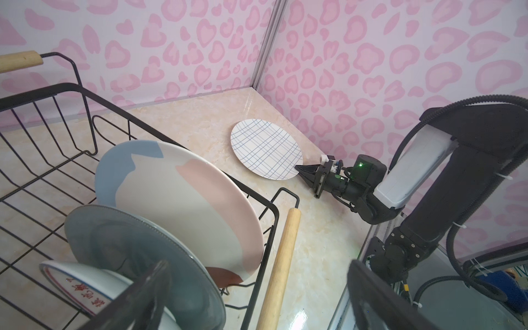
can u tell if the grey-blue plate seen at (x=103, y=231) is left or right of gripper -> Left
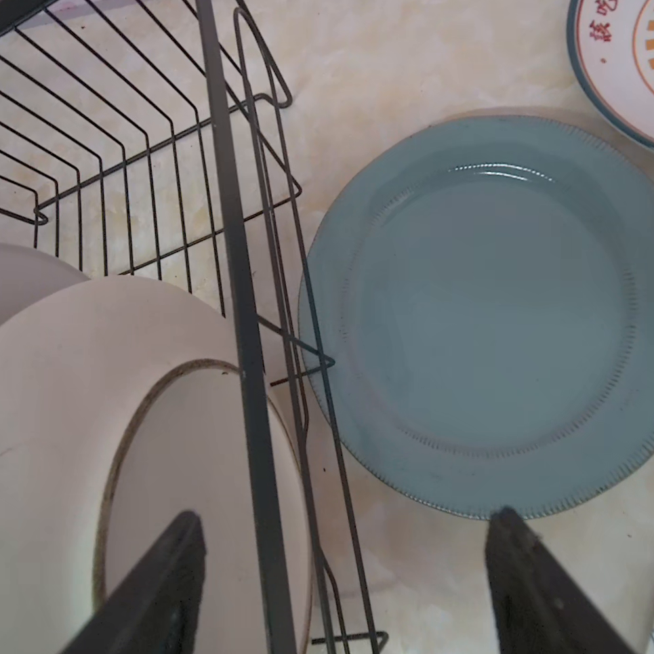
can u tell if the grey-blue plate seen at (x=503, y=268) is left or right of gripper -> Right
